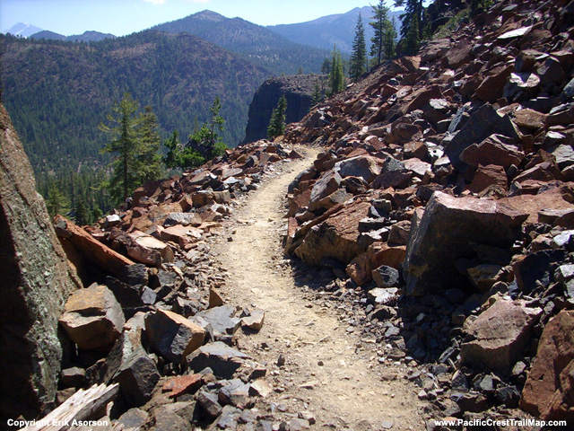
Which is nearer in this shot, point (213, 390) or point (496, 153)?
point (213, 390)

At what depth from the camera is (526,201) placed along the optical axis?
6645 millimetres

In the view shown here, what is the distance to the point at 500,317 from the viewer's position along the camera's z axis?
490 centimetres

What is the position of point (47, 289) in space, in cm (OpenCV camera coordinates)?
(-321, 99, 516)

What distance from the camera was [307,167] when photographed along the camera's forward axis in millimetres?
20516

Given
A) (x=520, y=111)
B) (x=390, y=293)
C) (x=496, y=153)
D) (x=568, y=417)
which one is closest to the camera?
(x=568, y=417)

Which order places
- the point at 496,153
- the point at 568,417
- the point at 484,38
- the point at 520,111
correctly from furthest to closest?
1. the point at 484,38
2. the point at 520,111
3. the point at 496,153
4. the point at 568,417

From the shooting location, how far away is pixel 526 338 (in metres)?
4.57

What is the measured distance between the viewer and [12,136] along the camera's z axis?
16.5 feet

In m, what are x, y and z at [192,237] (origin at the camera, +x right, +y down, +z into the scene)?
(-2.76, 0.64, 11.26)

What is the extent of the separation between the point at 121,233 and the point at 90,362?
9.54 ft

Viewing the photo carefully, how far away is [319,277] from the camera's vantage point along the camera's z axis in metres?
8.98

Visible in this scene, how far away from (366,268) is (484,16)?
87.2ft

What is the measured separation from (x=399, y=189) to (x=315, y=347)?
5595 mm

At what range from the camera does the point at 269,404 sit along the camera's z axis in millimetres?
4996

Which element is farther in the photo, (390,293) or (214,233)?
(214,233)

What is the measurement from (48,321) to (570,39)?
15.6m

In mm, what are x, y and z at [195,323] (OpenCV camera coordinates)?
(-1492, 1772, 6320)

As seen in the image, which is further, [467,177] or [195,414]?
[467,177]

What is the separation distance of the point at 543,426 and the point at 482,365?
111cm

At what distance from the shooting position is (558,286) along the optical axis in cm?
471

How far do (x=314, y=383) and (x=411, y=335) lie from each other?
5.84 feet

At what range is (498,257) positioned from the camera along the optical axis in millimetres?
5961
